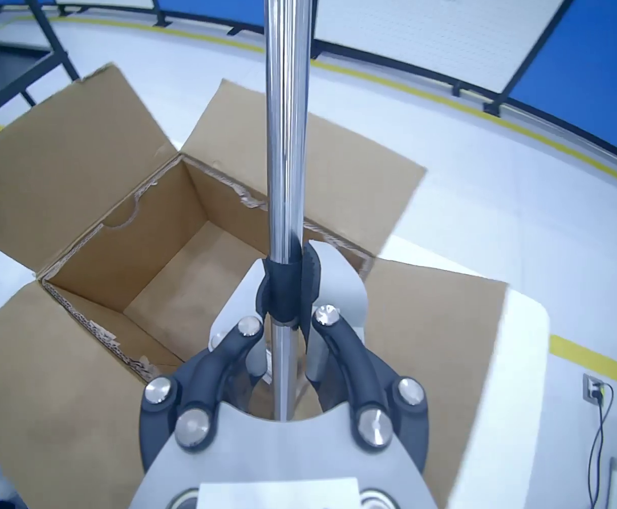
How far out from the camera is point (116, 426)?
0.184 metres

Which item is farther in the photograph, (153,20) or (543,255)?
(153,20)

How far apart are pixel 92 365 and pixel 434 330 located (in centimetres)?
29.9

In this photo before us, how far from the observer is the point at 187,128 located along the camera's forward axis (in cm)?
142.3

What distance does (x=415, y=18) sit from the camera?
60.32 inches

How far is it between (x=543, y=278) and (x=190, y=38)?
10.020 feet

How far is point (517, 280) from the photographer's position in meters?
1.187

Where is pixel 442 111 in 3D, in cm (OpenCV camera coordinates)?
(98.6, -104.6, 174.6)

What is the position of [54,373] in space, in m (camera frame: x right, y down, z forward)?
(-0.218, 0.103, 0.191)

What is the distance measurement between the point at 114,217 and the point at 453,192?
5.117 ft

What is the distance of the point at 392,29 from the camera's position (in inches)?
64.27

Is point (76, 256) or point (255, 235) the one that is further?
point (255, 235)

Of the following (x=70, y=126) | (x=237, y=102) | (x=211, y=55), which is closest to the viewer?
(x=70, y=126)

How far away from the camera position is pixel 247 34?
201.1 centimetres

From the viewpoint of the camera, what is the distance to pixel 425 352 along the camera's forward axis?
21.1 cm

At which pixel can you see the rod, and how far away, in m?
(286, 110), 0.087 m

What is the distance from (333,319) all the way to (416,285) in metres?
0.198

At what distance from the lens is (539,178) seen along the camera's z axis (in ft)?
5.037
